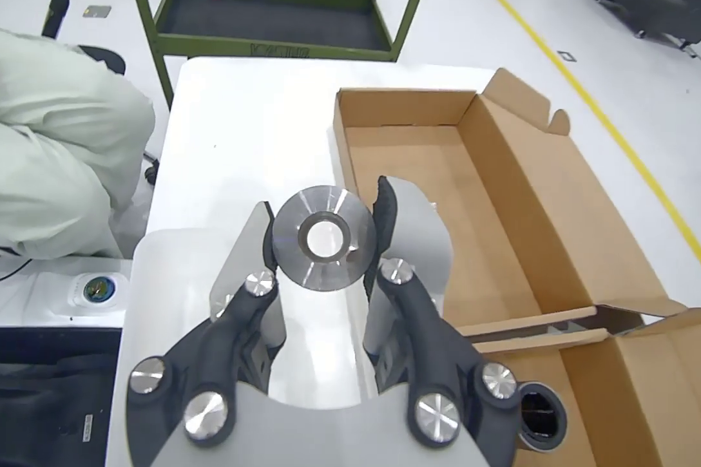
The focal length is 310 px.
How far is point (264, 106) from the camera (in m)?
0.478
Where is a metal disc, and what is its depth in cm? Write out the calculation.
Location: (353, 246)
Edge pixels: (273, 241), (375, 235)
Span in pixels = √((375 − 273)² + (241 − 235)²) = 102 px
Physical span ≈ 3.8 cm
Distance = focal length × physical span / span in pixels = 310 × 3.8 / 102 = 11.5 cm
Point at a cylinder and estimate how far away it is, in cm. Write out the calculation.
Location: (542, 433)
Edge pixels: (541, 452), (544, 384)
Span in pixels = √((544 − 541)² + (452 − 384)²) = 68 px
Physical span ≈ 5.0 cm
Distance = focal length × physical span / span in pixels = 310 × 5.0 / 68 = 22.8 cm
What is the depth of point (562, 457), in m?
0.272
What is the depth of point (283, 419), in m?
0.058
